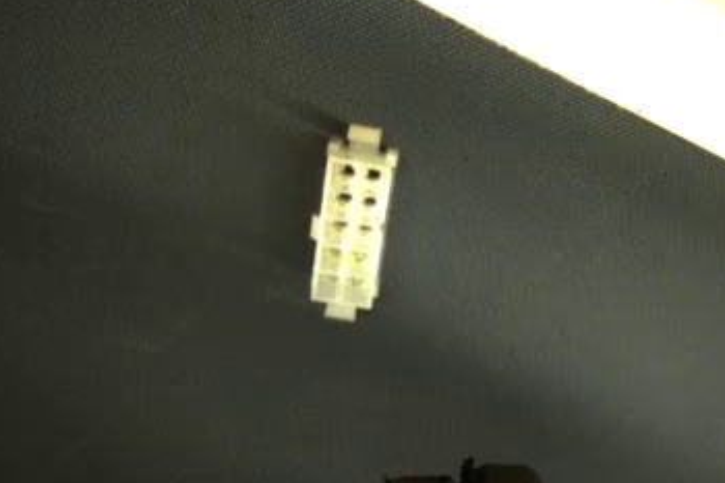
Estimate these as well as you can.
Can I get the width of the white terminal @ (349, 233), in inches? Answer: Edge to edge, the white terminal @ (349, 233) spans 0.4 inches.
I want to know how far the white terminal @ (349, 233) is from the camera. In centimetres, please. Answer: The distance from the camera to the white terminal @ (349, 233) is 19.8 centimetres.
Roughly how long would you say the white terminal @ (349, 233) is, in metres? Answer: At full length, the white terminal @ (349, 233) measures close to 0.031 metres.
